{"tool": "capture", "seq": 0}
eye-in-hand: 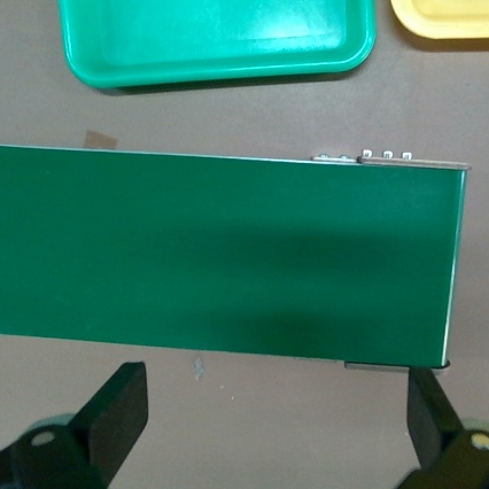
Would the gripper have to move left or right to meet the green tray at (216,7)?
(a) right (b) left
(b) left
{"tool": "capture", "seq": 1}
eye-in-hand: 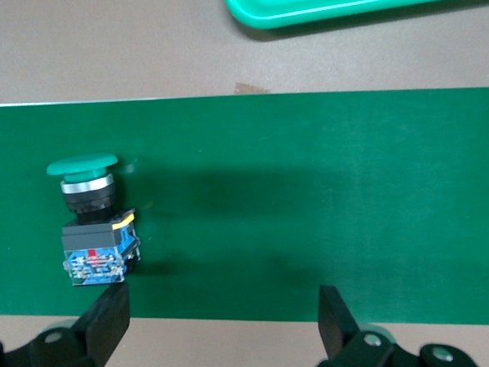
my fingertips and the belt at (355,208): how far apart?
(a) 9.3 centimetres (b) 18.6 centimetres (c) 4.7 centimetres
(a) 9.3 centimetres
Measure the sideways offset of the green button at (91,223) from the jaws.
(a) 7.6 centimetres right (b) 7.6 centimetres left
(b) 7.6 centimetres left
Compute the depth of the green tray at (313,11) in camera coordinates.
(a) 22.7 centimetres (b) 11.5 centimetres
(a) 22.7 centimetres
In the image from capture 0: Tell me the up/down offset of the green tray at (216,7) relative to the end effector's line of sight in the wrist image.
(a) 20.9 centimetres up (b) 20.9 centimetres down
(a) 20.9 centimetres up
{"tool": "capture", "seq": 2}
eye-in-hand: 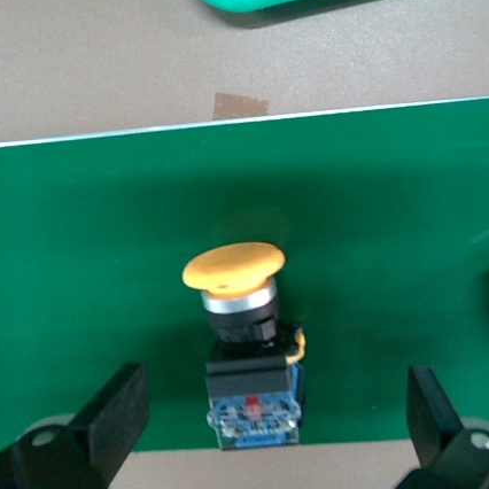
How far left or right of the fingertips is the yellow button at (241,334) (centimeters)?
1.5 centimetres left
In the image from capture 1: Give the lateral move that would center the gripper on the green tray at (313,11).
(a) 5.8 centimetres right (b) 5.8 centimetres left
(a) 5.8 centimetres right
